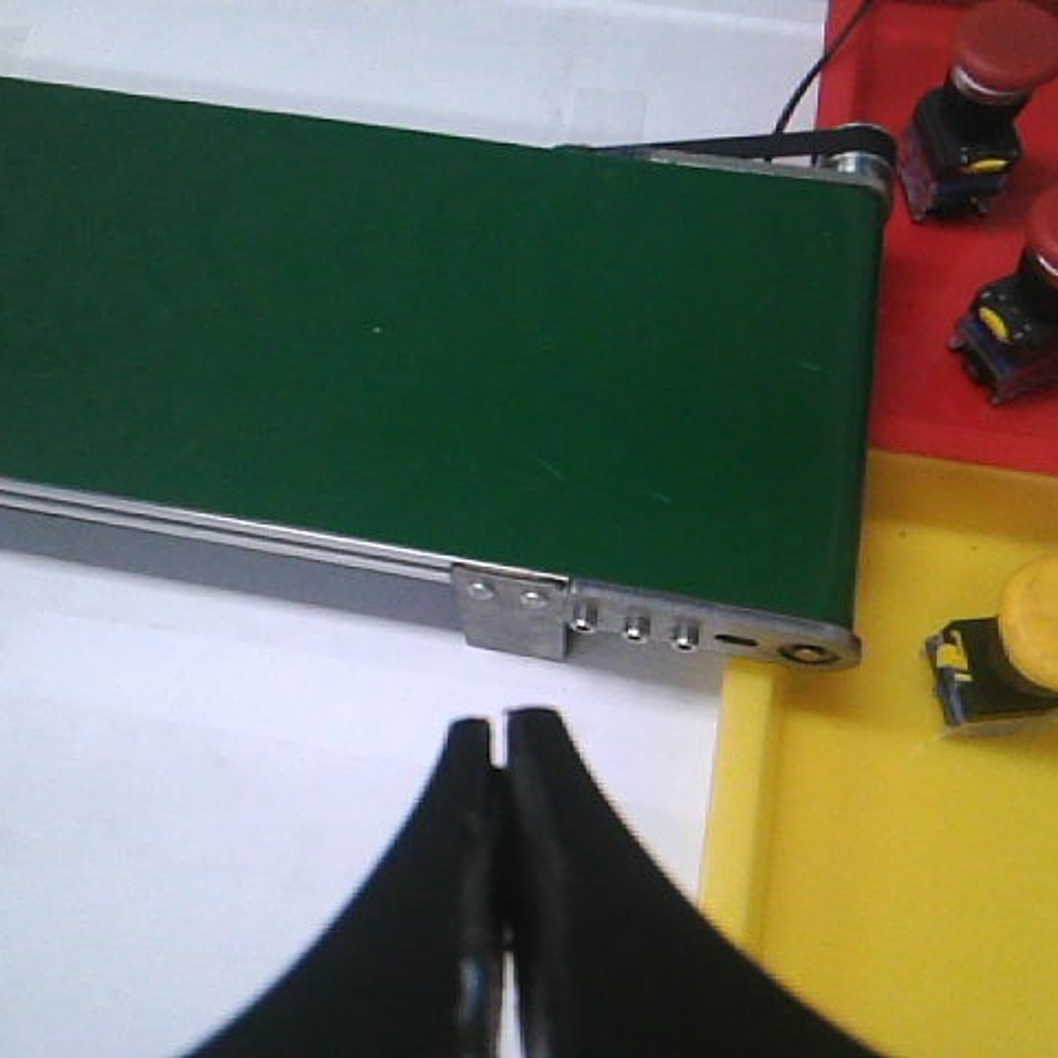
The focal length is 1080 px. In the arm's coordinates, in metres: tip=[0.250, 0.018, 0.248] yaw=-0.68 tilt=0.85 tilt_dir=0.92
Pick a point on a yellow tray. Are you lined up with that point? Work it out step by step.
Yellow tray: pixel (990, 893)
Going straight down, the gripper lands at: (546, 984)
Offset right in the picture ≈ 0.133 m
Offset up in the picture ≈ 0.024 m
Picture right, in the arm's axes = (cos(yaw), sin(yaw)) = (cos(-0.68), sin(-0.68)) = (0.778, -0.629)
Picture up, in the arm's axes = (-sin(yaw), cos(yaw)) = (0.629, 0.778)
Move = offset right · picture right + offset up · picture up = 0.133 · (0.778, -0.629) + 0.024 · (0.629, 0.778) = (0.119, -0.065) m
Goal = tip + move = (0.250, 0.018) + (0.119, -0.065) = (0.369, -0.047) m
Length of the move = √(0.119² + (-0.065)²) = 0.136 m
Lined up (within 0.02 m)? 0.136 ≥ 0.02, so no
